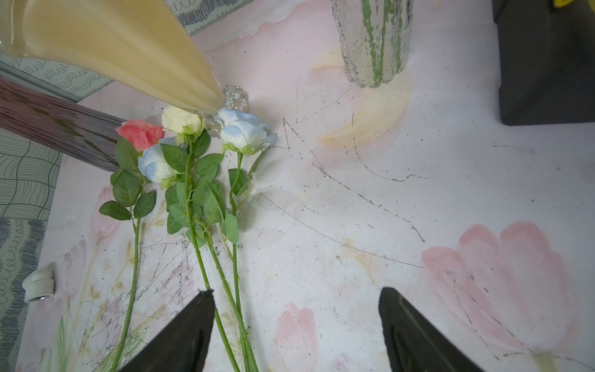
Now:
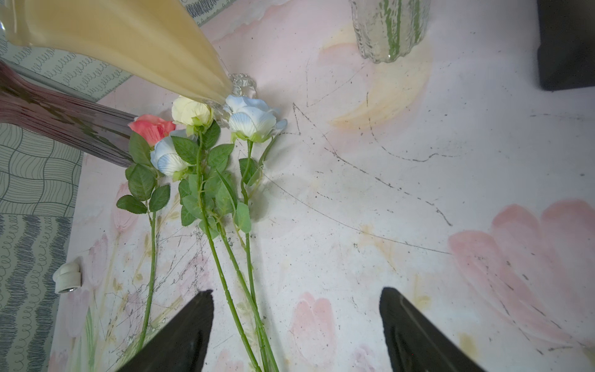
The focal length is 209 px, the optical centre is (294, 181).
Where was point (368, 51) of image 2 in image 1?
[355, 76]
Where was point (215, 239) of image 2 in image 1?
[201, 248]
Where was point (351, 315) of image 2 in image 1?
[332, 324]
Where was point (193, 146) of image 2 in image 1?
[182, 154]
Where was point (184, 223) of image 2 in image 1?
[170, 231]
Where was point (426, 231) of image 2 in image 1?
[402, 246]
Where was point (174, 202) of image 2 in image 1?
[160, 209]
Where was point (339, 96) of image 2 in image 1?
[327, 115]
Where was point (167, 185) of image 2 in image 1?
[153, 191]
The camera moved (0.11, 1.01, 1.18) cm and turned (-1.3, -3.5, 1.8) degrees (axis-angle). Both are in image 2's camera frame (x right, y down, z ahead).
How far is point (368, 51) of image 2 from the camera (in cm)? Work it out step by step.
Same point in image 1: (355, 76)
Lens distortion: small, but non-square pixels can throw off triangulation
Depth by eye ≈ 25.0 cm
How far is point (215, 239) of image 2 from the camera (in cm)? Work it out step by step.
Same point in image 1: (201, 248)
Lens distortion: small
With the camera's turn undone = (201, 248) rotated by (1.3, 3.5, -1.8) degrees = (218, 244)
Shift in y = 244 - 239 = 5 px, too small to triangulate
Depth by eye ≈ 32.4 cm
